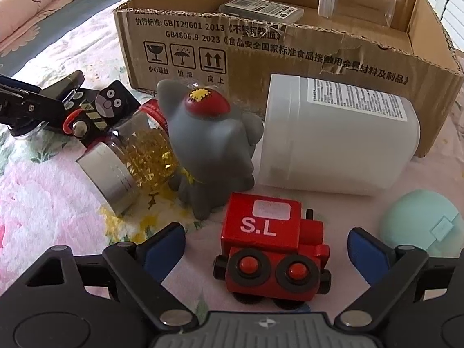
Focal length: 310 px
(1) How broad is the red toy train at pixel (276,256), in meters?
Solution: 0.049m
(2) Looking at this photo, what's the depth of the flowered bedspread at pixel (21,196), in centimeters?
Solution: 16.5cm
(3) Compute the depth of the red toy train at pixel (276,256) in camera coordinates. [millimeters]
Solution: 130mm
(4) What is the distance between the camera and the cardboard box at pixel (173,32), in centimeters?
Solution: 19.1cm
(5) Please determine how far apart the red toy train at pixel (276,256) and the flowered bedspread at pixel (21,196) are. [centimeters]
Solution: 18.4cm
